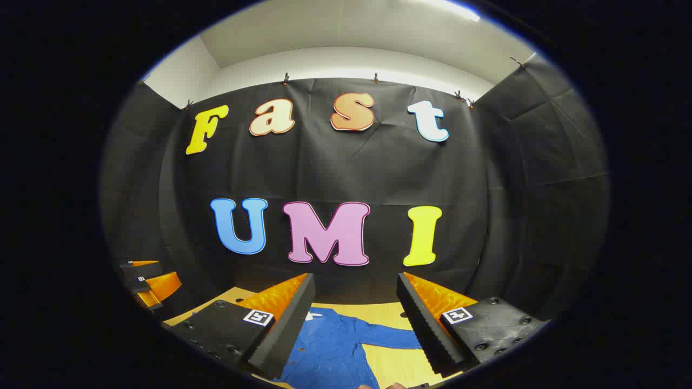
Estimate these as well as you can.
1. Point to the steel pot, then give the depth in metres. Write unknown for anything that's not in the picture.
unknown
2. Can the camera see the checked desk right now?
no
